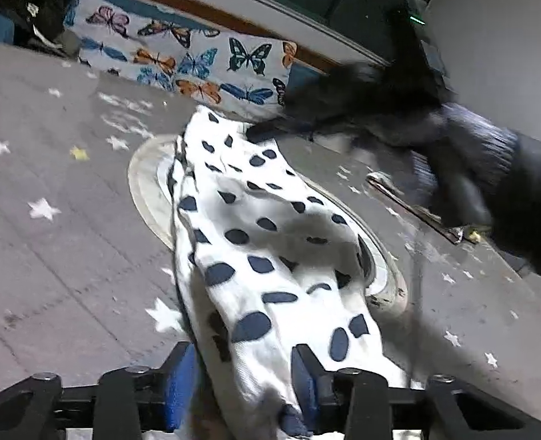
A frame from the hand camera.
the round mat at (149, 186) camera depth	38.0 cm
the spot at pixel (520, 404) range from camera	34.9 cm
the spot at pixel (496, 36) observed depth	237.5 cm
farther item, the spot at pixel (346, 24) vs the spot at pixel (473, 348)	the spot at pixel (346, 24)
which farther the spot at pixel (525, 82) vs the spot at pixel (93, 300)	the spot at pixel (525, 82)
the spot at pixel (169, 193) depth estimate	38.5 cm
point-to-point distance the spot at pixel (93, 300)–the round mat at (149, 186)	17.1 cm
